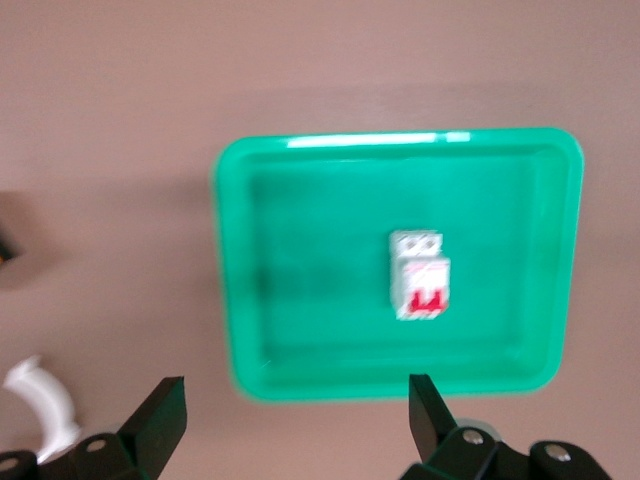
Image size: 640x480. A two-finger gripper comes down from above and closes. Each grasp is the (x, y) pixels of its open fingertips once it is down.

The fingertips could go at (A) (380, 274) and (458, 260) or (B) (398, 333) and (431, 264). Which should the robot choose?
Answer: A

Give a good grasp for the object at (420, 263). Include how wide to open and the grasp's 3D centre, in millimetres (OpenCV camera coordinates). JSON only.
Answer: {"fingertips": [[387, 274], [451, 272]], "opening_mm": 59, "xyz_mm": [88, 29, 353]}

